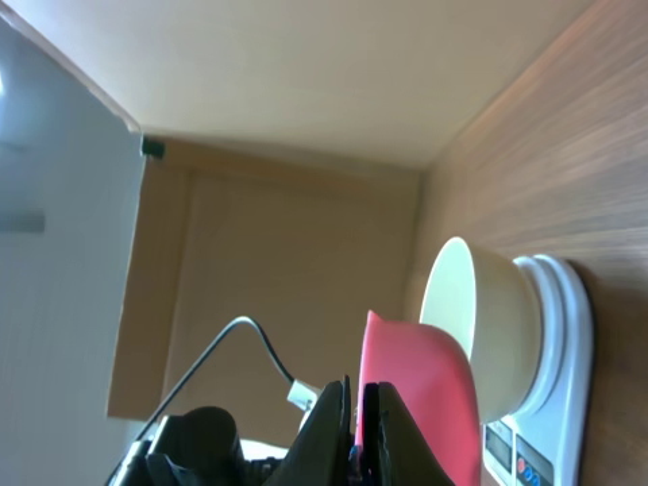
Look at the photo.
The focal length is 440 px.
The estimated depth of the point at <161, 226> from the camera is 118 centimeters.
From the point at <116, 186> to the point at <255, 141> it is 157 centimeters.
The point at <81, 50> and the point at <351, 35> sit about 51 centimeters from each other.
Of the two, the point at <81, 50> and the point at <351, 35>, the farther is the point at <81, 50>.
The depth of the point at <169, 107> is 100 centimeters.
